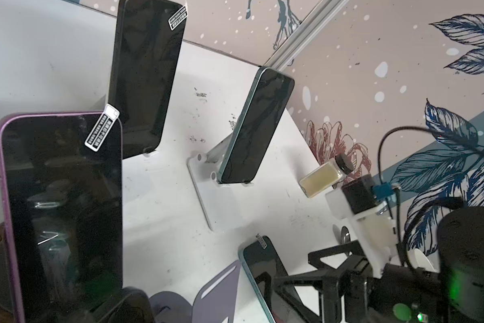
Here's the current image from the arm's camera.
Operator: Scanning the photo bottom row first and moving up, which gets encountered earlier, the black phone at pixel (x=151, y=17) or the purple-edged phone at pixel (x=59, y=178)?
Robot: the purple-edged phone
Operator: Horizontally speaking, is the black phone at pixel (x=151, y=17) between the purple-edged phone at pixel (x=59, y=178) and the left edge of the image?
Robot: no
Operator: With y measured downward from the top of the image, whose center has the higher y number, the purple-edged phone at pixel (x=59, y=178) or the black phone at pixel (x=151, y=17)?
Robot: the purple-edged phone
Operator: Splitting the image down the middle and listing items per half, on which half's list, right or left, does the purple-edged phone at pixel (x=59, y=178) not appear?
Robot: right
